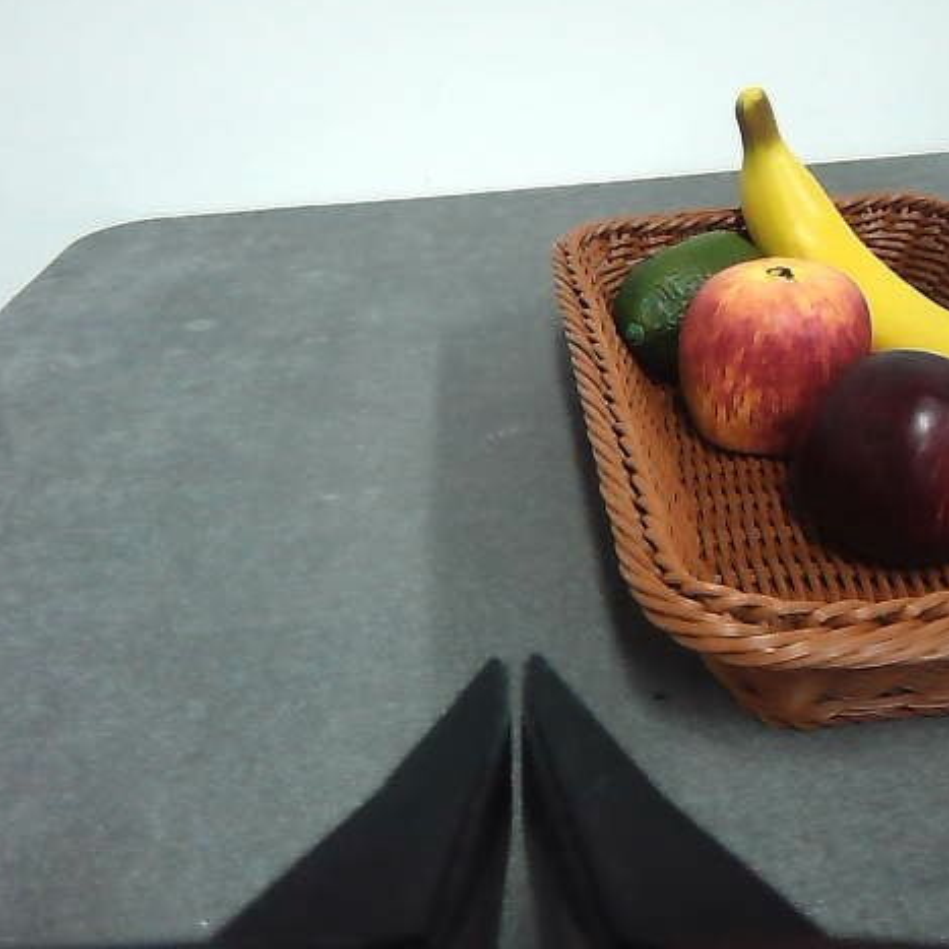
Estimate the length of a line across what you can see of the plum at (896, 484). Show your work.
Real size: about 6.6 cm
Opposite edges: (870, 562), (939, 356)
Size in pixels = sqrt((939 - 870)^2 + (562 - 356)^2) = 217 px
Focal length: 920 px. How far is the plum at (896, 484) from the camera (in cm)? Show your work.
Distance from the camera = focal length * real size / size in pixels = 920 * 6.6 / 217 = 28.0 cm
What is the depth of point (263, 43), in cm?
63.9
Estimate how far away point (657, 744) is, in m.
0.256
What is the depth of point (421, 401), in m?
0.434
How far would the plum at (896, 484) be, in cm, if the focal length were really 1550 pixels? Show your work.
Distance from the camera = focal length * real size / size in pixels = 1550 * 6.6 / 217 = 47.1 cm
